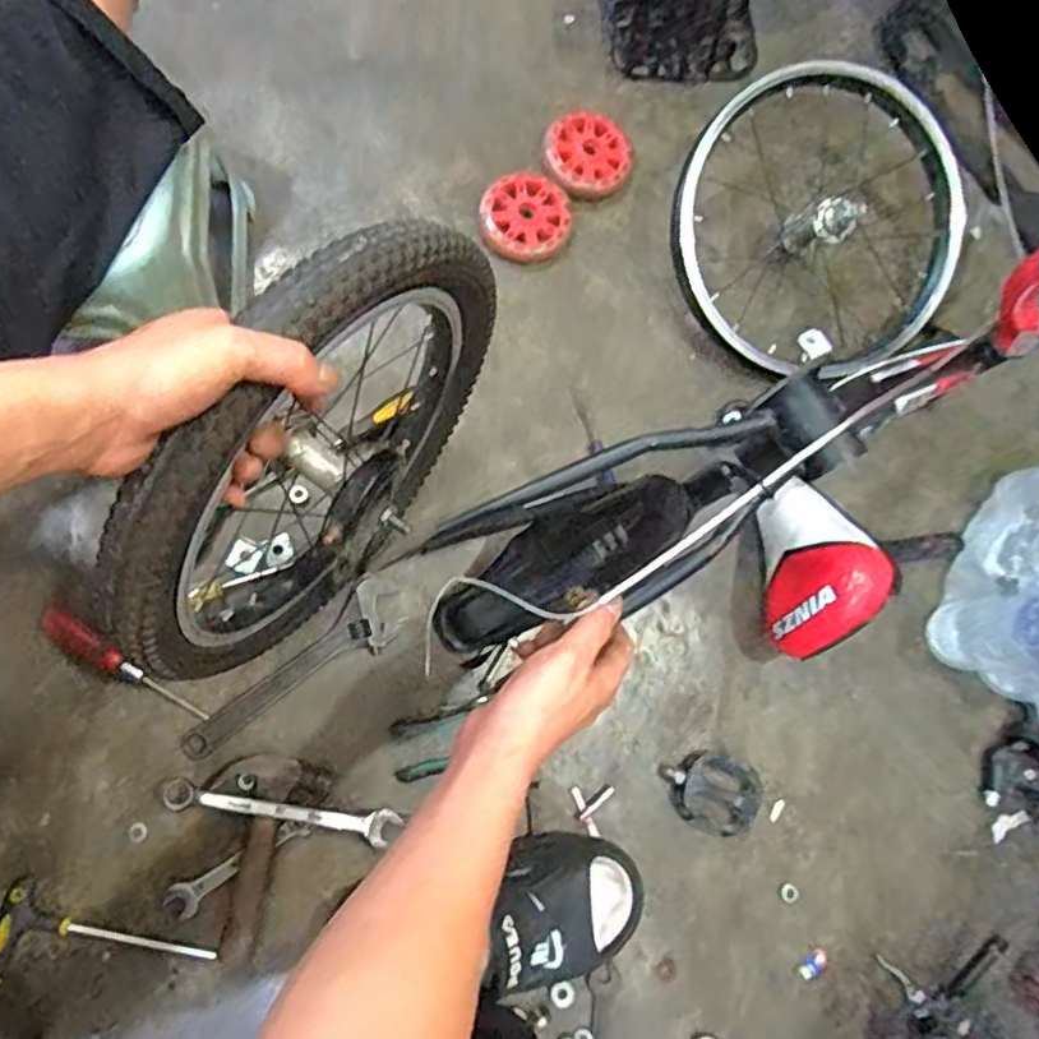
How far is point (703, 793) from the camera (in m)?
0.714
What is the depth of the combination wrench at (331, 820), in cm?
67.9
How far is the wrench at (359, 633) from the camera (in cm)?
72.0
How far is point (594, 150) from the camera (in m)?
0.834
